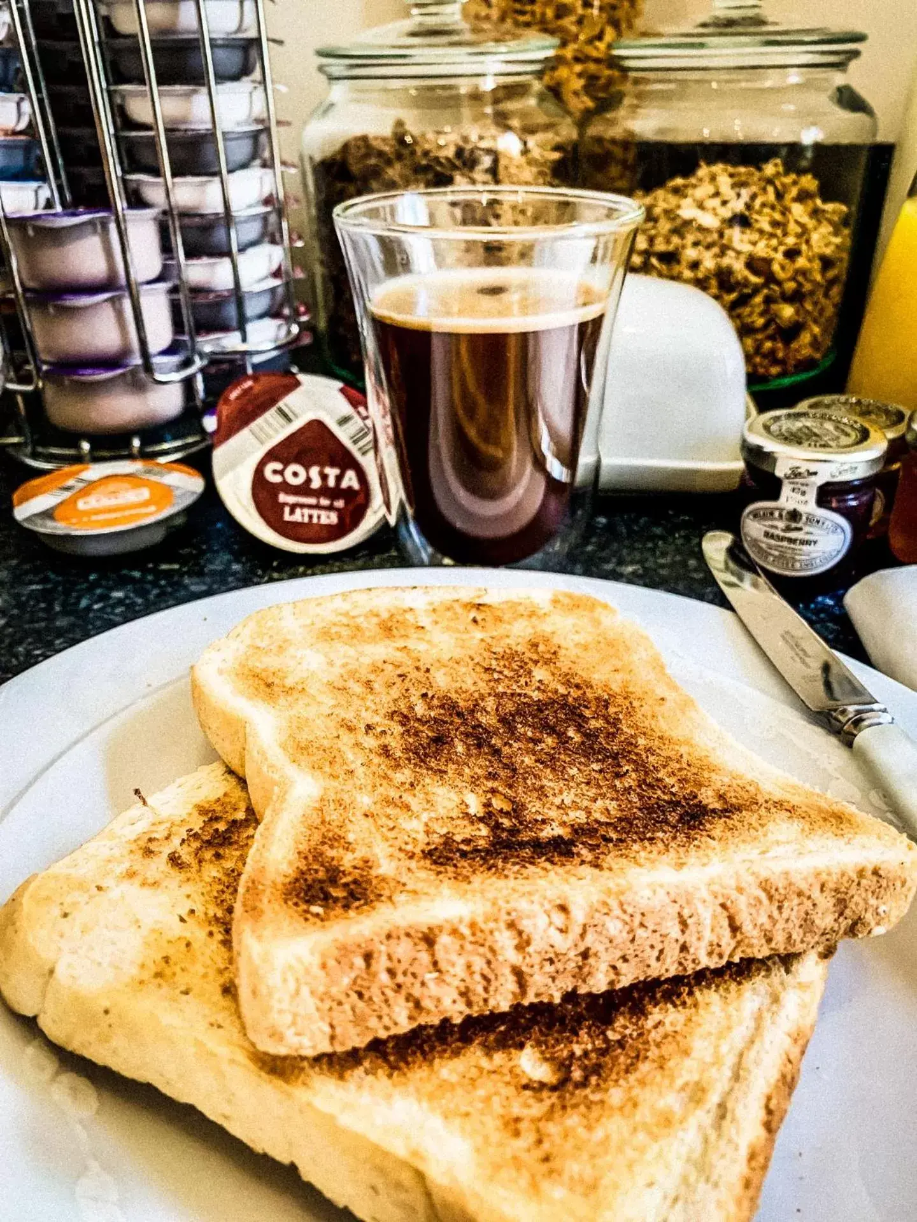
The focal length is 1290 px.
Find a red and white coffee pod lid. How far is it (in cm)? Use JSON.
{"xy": [297, 462], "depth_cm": 43.2}
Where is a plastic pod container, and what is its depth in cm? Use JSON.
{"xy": [107, 505], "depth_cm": 41.7}
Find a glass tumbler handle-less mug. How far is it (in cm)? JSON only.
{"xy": [488, 359], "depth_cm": 37.9}
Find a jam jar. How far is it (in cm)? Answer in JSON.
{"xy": [810, 494], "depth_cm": 38.9}
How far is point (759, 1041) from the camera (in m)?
0.270
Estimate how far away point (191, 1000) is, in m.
0.271
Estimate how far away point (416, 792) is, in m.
0.303
